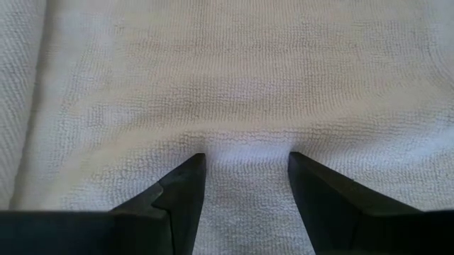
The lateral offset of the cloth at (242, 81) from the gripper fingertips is 0.2 cm left.
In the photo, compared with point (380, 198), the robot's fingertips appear higher.
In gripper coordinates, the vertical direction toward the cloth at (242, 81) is up.
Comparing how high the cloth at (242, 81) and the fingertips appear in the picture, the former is higher.
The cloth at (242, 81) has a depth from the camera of 11.5 cm.
